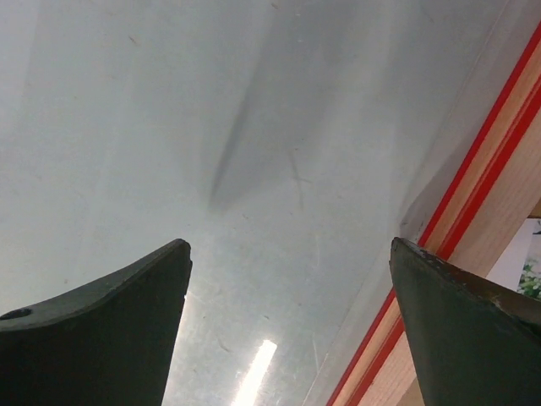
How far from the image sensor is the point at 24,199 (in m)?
0.181

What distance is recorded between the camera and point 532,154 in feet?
0.361

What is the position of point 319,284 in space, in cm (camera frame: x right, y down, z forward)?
(2.3, 3.8, 16.6)

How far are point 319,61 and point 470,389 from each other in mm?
109

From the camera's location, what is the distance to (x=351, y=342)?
176 mm

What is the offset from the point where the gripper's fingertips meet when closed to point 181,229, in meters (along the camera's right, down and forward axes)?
(-0.049, -0.006, 0.020)

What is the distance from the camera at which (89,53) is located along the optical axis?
0.146 m

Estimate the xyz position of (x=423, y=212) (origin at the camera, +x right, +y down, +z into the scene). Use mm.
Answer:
(62, 4, 143)

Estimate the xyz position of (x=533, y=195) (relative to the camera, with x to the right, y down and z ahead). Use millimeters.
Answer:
(87, -2, 114)

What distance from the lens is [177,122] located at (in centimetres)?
14.9

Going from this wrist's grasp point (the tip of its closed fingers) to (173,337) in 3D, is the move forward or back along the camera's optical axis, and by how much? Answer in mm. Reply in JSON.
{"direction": "back", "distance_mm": 20}

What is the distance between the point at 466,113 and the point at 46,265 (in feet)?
0.688

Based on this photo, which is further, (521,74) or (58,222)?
(58,222)

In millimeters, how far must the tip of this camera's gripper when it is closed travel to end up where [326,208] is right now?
22

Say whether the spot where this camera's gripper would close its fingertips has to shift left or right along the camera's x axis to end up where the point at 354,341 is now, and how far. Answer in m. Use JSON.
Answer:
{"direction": "right", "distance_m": 0.033}

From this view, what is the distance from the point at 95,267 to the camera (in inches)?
7.45

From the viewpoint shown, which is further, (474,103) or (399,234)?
(399,234)

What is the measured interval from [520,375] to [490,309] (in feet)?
0.050

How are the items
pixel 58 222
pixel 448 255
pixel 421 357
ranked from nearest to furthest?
pixel 421 357 → pixel 448 255 → pixel 58 222

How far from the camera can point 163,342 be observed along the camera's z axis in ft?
0.390

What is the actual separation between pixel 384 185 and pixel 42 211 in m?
0.161

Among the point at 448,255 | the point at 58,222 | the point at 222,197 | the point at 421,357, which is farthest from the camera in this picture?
the point at 58,222

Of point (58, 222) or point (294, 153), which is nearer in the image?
point (294, 153)

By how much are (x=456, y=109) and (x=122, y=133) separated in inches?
5.21

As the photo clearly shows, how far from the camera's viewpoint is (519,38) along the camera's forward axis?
0.369 ft

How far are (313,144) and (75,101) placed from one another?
101 mm

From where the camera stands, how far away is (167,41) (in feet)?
0.452
